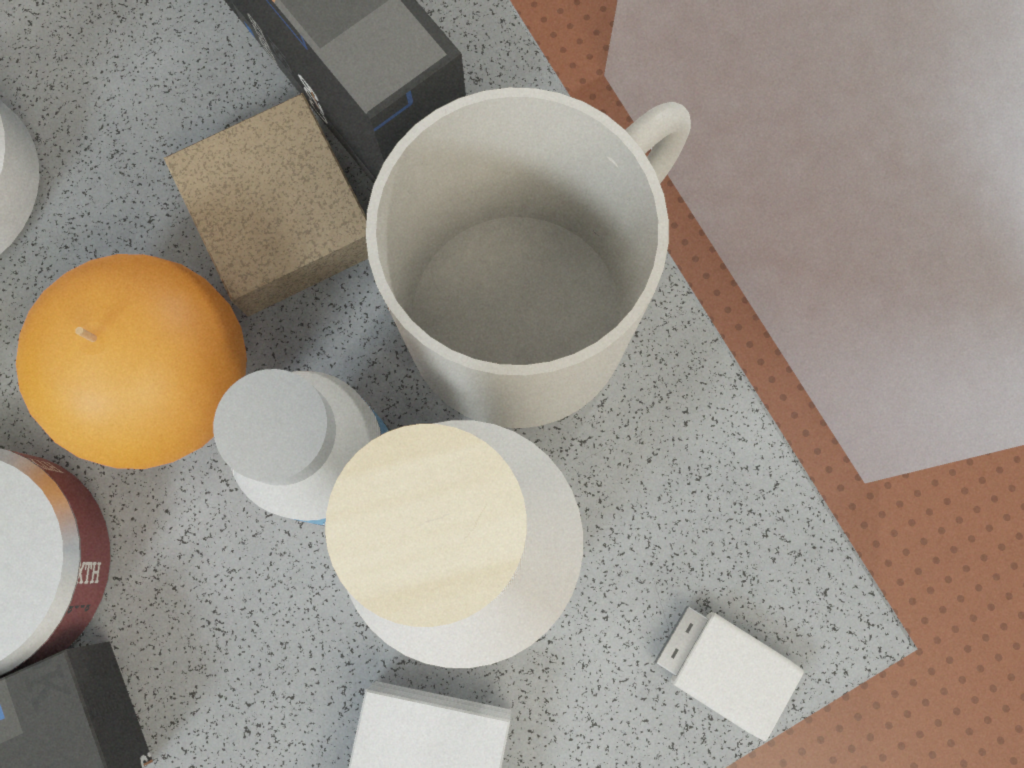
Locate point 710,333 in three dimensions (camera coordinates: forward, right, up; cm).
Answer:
(38.4, 8.0, 2.0)

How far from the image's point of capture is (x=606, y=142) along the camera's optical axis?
0.30 metres

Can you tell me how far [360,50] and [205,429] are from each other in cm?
14.0

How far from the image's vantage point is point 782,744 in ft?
3.31

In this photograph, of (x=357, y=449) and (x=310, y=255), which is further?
(x=310, y=255)

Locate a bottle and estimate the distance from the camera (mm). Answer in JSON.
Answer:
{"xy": [292, 438], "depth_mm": 250}

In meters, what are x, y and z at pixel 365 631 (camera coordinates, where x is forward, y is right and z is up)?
(0.362, -0.056, -0.094)

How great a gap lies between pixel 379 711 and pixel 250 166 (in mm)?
211

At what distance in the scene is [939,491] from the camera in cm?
105.9

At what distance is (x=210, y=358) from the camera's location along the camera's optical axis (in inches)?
12.86

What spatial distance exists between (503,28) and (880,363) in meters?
0.60

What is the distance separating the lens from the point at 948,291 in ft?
2.35

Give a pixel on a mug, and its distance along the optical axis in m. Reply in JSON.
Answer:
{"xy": [522, 247], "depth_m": 0.387}

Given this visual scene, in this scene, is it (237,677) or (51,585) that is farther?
(237,677)

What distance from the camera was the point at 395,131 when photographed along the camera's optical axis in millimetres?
324

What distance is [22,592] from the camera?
331 millimetres

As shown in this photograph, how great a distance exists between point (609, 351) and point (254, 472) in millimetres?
110

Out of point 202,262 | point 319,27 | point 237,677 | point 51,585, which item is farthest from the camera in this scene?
point 202,262

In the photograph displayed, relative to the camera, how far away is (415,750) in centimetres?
32.9
